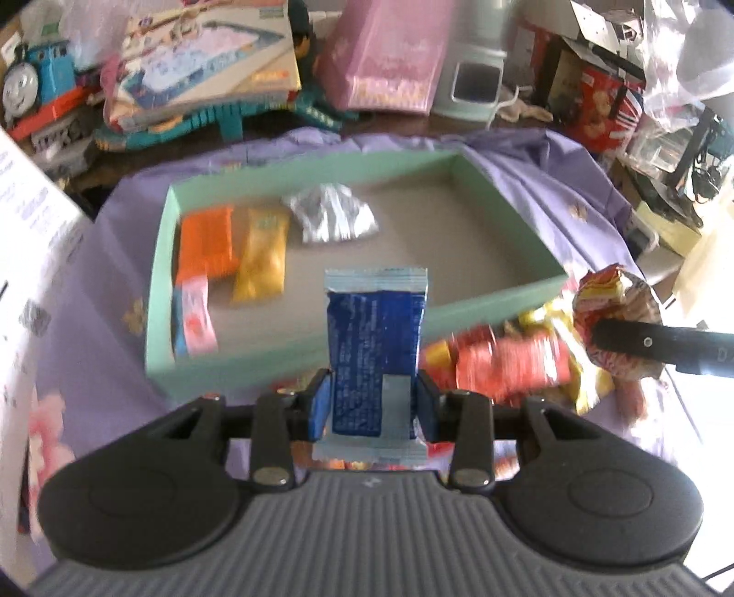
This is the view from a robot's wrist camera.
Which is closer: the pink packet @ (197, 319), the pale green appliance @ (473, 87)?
pink packet
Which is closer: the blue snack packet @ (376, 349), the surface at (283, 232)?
blue snack packet @ (376, 349)
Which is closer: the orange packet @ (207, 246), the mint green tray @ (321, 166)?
orange packet
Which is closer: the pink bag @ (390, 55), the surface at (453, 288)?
surface at (453, 288)
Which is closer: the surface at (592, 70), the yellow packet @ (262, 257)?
yellow packet @ (262, 257)
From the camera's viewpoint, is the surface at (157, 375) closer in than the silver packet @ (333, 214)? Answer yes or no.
Yes
